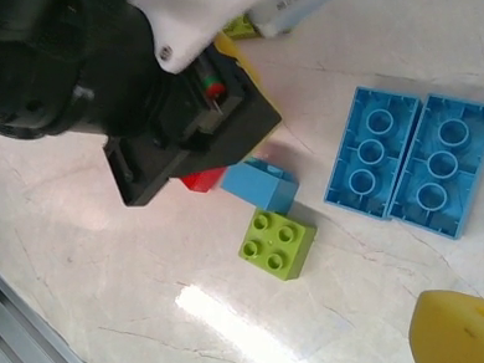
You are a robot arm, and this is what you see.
If the small green brick @ (276, 245) slides left in the image, does the sideways gap between it and the small blue brick @ (454, 133) get smaller?
no
Looking from the bottom of the picture upward, is the small blue brick @ (454, 133) seen later than the small green brick @ (276, 245)?
yes
If this image were split down the middle into two tiles, which tile would lack the small blue brick @ (454, 133), right or left?
left
